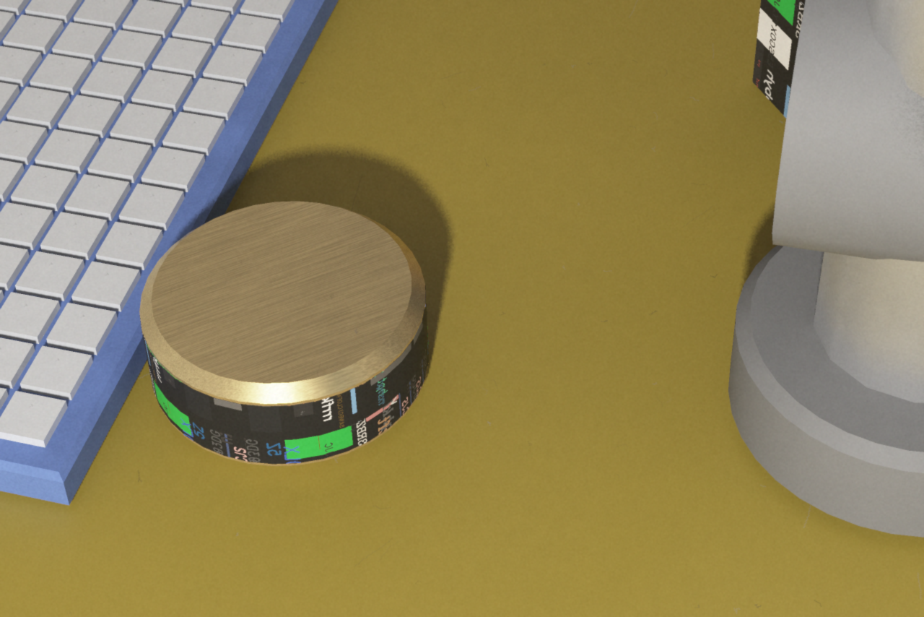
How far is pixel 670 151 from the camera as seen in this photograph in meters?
0.675

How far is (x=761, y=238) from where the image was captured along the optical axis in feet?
2.109

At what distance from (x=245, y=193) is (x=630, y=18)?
165mm

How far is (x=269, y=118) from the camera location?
683 mm

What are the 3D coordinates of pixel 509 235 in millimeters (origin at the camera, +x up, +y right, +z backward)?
(24, 16, -647)

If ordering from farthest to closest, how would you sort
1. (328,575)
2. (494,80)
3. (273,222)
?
1. (494,80)
2. (273,222)
3. (328,575)

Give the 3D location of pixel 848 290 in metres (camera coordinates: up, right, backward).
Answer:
(0.005, 0.105, -0.534)

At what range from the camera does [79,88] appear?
2.243 ft

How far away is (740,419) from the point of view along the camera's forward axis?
0.575 metres

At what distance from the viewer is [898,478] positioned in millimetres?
534

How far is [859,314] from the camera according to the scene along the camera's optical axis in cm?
53.5

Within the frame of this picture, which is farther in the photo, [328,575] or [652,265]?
[652,265]

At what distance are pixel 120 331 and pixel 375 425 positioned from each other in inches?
3.41

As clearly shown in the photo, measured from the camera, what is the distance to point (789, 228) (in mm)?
502

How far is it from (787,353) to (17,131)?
0.274 m

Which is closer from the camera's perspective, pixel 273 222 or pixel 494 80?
pixel 273 222

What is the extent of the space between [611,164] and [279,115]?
0.391ft

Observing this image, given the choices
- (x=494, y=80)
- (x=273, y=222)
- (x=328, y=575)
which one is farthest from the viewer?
(x=494, y=80)

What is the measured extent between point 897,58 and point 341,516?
0.205 m

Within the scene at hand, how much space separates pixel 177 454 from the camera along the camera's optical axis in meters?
0.582

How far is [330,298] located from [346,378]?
31 mm

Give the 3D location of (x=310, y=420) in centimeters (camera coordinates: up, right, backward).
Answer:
(-3.2, -4.3, -56.1)
